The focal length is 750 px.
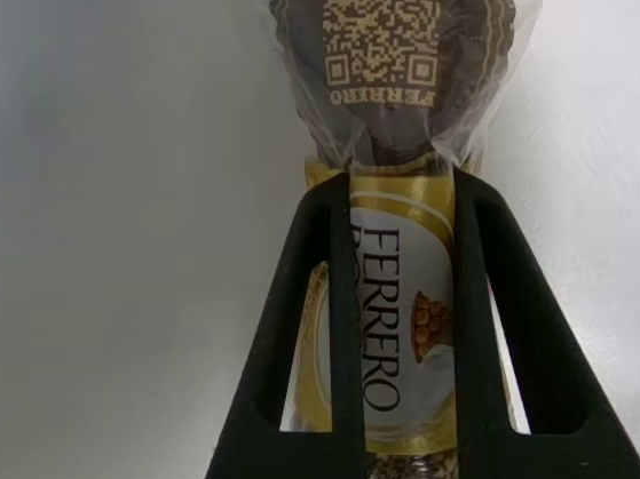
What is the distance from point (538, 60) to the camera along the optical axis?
6.44 inches

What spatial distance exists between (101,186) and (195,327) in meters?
0.039

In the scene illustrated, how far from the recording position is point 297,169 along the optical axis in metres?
0.168

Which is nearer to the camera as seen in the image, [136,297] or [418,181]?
[418,181]

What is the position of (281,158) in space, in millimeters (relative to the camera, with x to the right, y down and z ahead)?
(-9, -18, 167)

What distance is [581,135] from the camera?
16.6 centimetres

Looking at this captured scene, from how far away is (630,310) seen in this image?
17.2 cm

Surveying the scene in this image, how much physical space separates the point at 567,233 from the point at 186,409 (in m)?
0.098

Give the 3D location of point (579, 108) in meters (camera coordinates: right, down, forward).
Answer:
(0.058, -0.030, 0.165)

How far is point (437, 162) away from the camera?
11.6 cm

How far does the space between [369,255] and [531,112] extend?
0.231 feet

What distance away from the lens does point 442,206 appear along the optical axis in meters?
0.115

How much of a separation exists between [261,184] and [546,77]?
0.223 ft

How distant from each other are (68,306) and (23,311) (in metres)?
0.011

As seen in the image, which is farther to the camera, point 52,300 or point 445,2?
point 52,300

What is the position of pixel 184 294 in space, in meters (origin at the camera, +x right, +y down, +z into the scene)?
(-0.031, 0.013, 0.172)

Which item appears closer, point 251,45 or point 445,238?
point 445,238

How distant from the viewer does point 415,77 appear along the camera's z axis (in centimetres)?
11.4

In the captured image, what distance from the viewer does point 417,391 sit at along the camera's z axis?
118mm

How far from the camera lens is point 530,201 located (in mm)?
168
